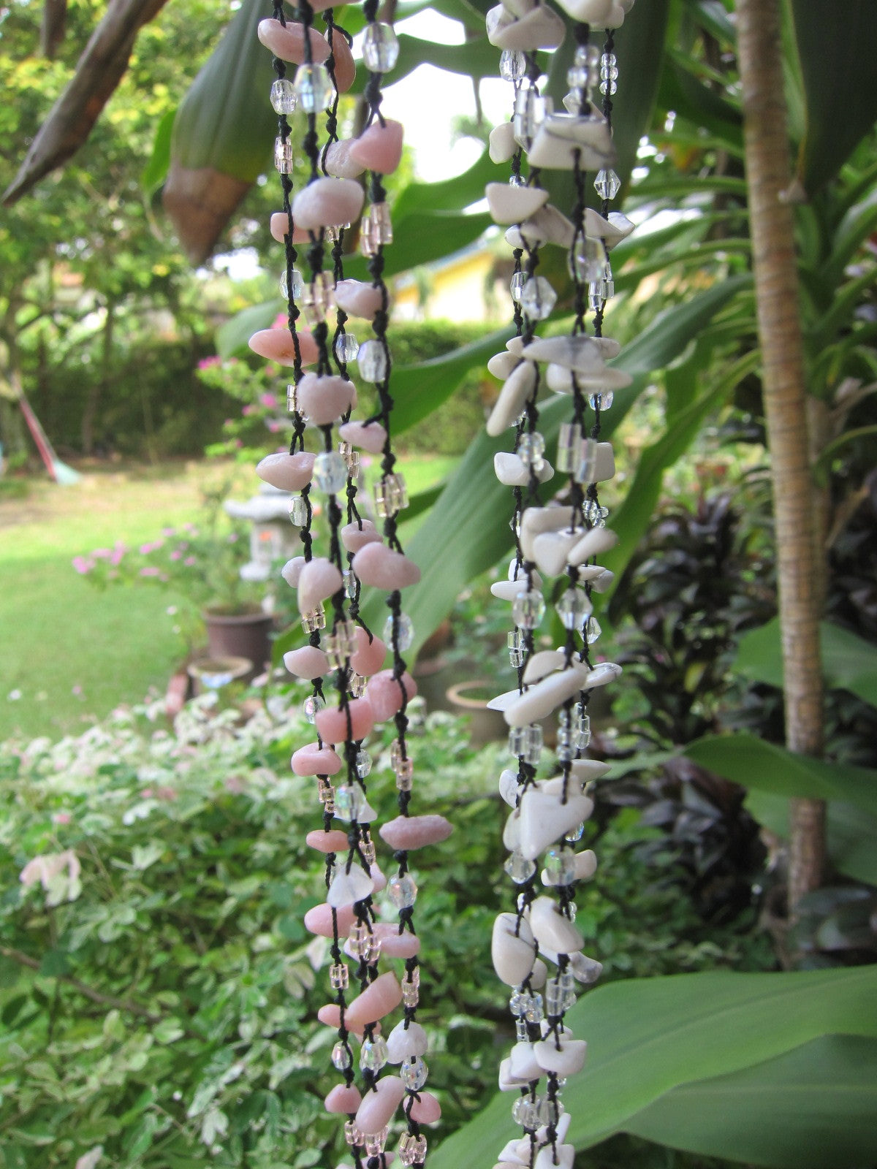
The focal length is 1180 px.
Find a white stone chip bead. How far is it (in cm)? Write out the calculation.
Pixel: (545, 697)
Edge pixels: (506, 722), (586, 671)
Size in pixels = sqrt((586 - 506)^2 + (722 - 671)^2) = 95 px
Physical size: about 1.2 cm
Depth = focal length * physical size / size in pixels = 1180 * 1.2 / 95 = 14.9 cm
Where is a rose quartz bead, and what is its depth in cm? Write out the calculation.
Pixel: (415, 831)
Edge pixels: (380, 836), (453, 827)
Size in pixels = sqrt((453 - 380)^2 + (836 - 827)^2) = 74 px
Physical size: about 1.1 cm
Depth = focal length * physical size / size in pixels = 1180 * 1.1 / 74 = 17.5 cm
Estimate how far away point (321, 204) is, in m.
0.149
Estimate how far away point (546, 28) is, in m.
0.148
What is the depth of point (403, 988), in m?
0.193
